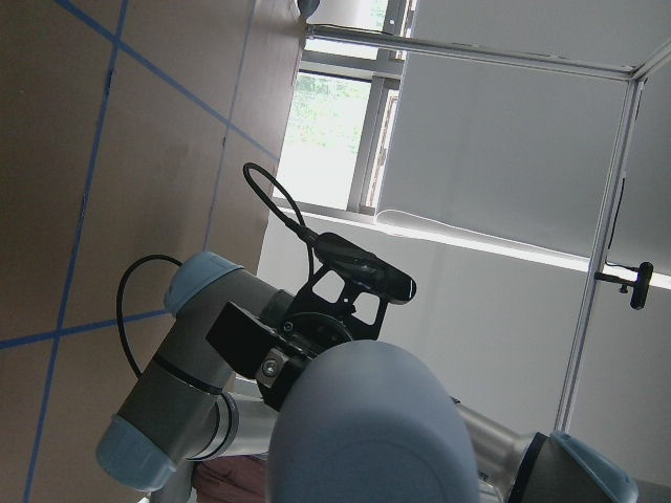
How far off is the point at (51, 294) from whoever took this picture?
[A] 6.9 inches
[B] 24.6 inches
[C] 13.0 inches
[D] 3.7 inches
[B] 24.6 inches
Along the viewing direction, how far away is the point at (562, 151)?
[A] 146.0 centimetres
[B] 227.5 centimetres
[B] 227.5 centimetres
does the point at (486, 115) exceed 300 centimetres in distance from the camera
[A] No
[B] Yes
[A] No
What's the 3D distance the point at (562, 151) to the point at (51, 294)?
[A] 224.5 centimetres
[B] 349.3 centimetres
[A] 224.5 centimetres
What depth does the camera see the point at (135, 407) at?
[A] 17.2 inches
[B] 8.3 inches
[A] 17.2 inches
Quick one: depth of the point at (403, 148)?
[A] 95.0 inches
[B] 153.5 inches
[A] 95.0 inches
